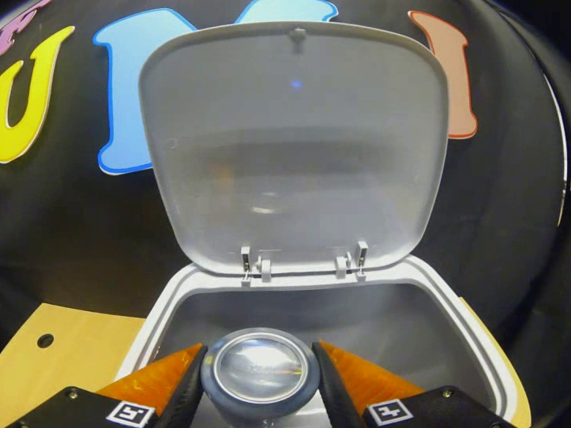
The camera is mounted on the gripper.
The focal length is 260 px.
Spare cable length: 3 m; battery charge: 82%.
What margin of depth does point (x=465, y=220) have over point (x=123, y=191), in inches?
4.4
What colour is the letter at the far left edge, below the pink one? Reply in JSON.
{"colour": "yellow"}
What's the range from the camera to point (x=357, y=172), in inches?
6.2
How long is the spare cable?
The spare cable is 3 m long.
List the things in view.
Open bin with lid, round metallic object, gripper fingers, colourful letters, wooden surface, dark backdrop
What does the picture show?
A gripper holds a round, shiny metallic object over an open container, with colourful letters on a dark backdrop behind.
